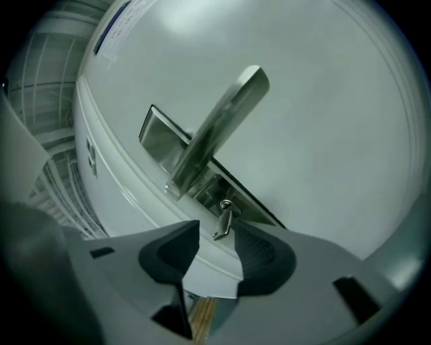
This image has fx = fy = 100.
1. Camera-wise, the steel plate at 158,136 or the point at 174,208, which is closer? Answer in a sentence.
Between the steel plate at 158,136 and the point at 174,208, the one more in the foreground is the steel plate at 158,136.
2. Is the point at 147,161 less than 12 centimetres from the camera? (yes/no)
No
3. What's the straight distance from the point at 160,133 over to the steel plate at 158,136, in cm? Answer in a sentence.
The steel plate at 158,136 lies at a distance from the point at 160,133 of about 0.4 centimetres.
